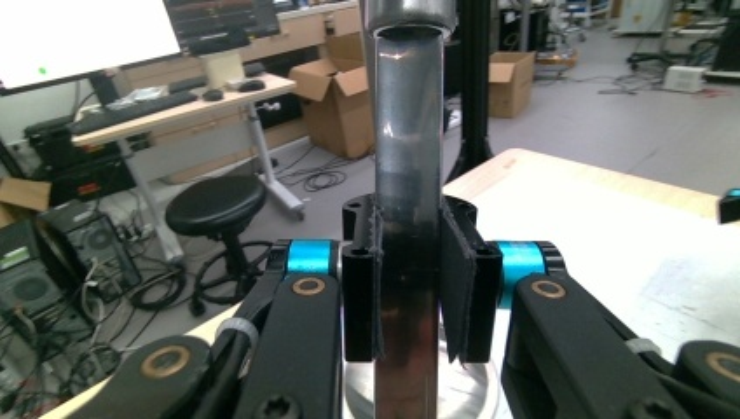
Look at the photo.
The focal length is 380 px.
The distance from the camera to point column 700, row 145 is 1.96 m.
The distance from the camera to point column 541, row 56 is 3.54 m.
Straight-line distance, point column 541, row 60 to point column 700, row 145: 1.91 m.
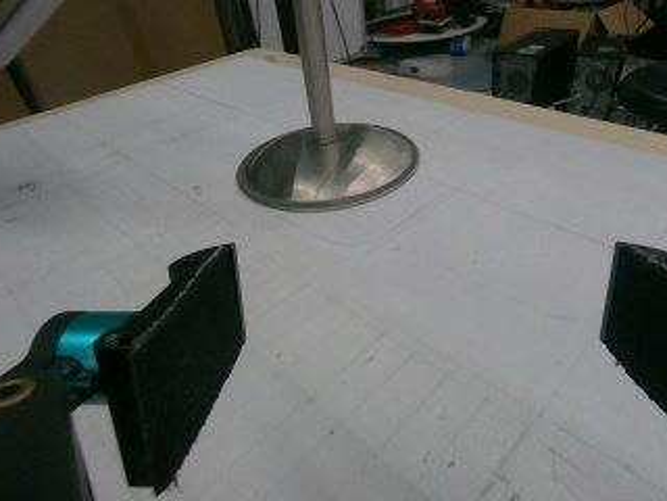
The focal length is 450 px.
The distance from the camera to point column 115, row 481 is 0.18 m.
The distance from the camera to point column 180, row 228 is 0.32 m.
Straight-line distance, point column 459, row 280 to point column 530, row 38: 1.66 m.
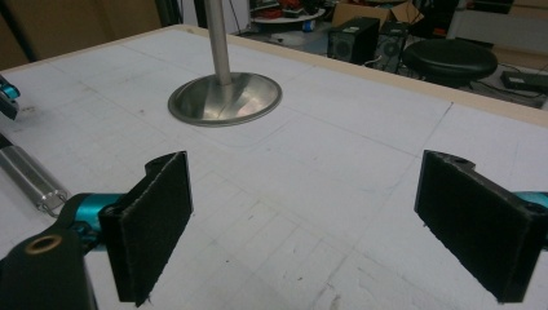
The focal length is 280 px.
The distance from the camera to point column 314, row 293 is 0.17 m.
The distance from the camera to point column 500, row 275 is 0.07 m.
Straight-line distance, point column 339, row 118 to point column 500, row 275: 0.26 m.
